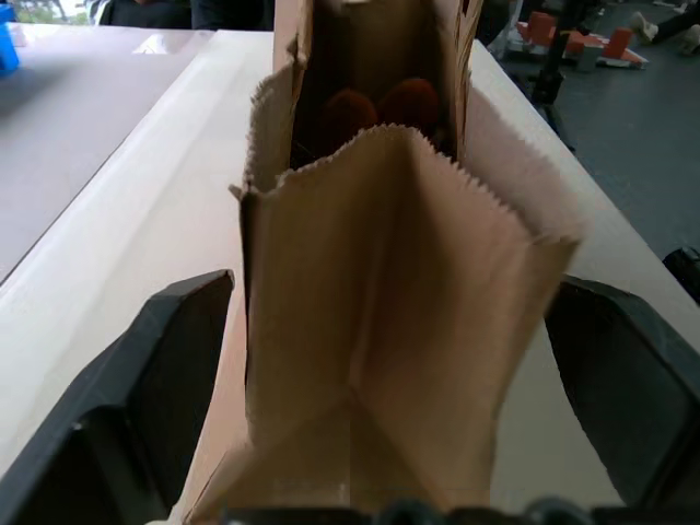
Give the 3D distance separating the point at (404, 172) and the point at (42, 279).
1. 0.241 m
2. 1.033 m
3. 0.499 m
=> 1.
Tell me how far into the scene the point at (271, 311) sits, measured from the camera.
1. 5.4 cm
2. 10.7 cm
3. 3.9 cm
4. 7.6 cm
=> 4.
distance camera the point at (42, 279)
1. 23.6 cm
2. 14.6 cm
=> 1.
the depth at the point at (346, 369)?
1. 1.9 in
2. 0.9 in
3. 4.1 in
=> 3.
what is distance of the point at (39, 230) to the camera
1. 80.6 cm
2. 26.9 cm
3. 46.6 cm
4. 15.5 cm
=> 2.
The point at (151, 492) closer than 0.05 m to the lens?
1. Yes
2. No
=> 2.
